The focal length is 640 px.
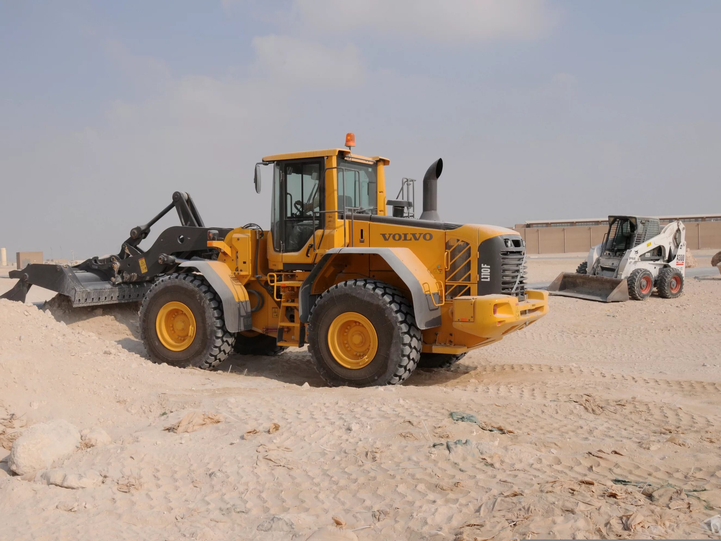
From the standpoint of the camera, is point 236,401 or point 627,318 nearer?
point 236,401

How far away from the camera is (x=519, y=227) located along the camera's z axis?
160 feet

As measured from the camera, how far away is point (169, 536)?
3.82m

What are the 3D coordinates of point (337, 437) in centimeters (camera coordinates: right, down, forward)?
(-19, 137, 523)

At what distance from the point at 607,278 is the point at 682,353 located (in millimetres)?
5984

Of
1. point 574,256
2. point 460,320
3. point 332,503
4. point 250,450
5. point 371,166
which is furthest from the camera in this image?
point 574,256

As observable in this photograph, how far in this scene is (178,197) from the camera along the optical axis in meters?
10.3

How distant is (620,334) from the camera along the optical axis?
12312mm

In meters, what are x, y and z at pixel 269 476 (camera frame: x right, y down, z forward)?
(-0.66, 1.48, 4.56)

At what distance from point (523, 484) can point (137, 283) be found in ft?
25.5

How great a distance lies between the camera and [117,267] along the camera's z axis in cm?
1004

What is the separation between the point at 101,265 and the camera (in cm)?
1027

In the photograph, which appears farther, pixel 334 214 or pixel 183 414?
pixel 334 214

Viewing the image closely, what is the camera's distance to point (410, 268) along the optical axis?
709 cm

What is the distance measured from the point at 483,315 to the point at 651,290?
11957mm

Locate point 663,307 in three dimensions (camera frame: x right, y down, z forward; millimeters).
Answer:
(6956, 860, 14863)

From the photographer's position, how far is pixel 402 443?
501 centimetres

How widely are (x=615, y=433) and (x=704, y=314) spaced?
9.85 m

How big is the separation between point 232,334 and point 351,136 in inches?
120

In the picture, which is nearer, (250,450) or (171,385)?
(250,450)

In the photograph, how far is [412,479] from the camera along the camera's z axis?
14.4 ft

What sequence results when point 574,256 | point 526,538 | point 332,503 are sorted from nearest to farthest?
point 526,538 → point 332,503 → point 574,256

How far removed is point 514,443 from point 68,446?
142 inches
